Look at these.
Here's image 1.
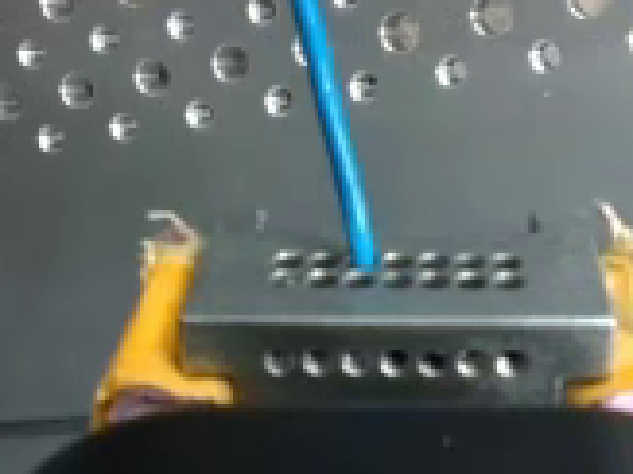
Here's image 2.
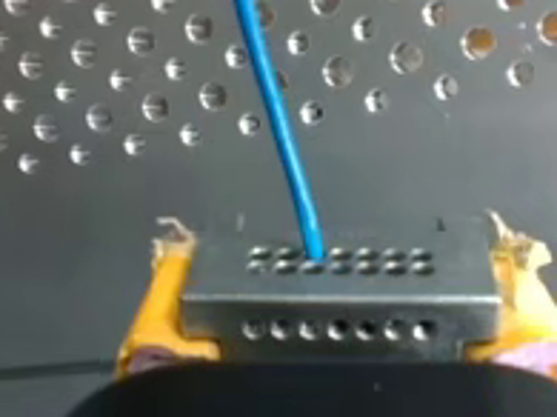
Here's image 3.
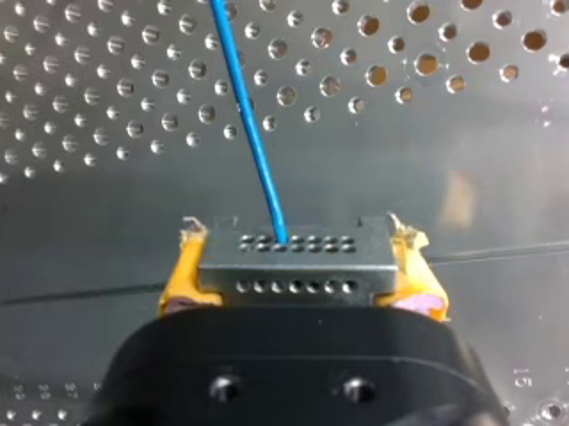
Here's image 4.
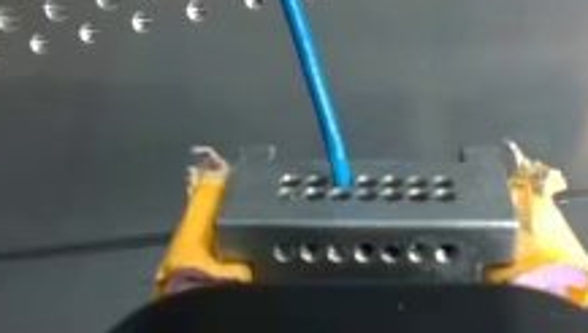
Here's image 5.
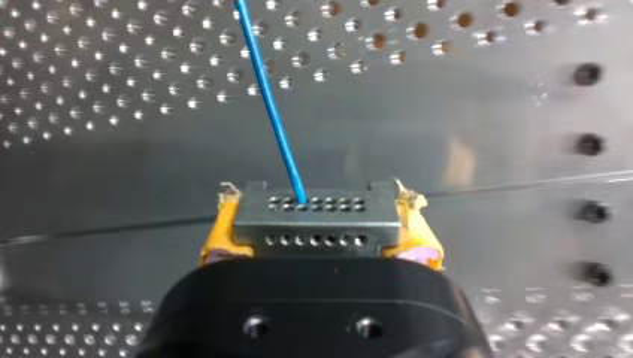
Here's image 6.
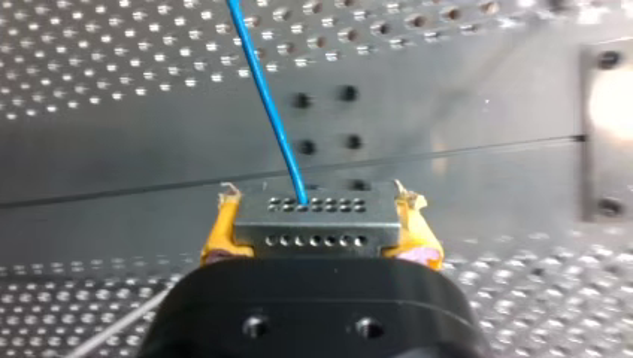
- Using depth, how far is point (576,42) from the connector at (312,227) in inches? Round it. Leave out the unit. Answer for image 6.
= 9
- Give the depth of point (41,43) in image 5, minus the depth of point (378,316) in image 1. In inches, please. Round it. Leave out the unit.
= 7
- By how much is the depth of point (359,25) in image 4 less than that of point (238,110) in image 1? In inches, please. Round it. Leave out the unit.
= 2
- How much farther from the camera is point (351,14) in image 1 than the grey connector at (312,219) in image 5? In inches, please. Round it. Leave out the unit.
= 6
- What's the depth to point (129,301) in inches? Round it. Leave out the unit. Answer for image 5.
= 12
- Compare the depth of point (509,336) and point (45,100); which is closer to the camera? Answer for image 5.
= point (509,336)
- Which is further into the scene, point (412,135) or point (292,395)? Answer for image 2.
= point (412,135)
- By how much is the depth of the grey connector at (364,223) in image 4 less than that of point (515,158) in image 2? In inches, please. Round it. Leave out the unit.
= 5
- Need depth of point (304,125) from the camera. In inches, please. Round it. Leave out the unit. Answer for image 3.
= 10
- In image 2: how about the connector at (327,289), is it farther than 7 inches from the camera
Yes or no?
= no
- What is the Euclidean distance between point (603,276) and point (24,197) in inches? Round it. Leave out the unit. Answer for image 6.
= 17
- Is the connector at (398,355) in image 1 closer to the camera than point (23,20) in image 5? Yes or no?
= yes
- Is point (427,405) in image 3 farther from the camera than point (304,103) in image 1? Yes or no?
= no
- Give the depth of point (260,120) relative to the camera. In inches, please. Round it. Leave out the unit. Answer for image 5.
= 10
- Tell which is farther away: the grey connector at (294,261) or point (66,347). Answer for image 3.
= point (66,347)
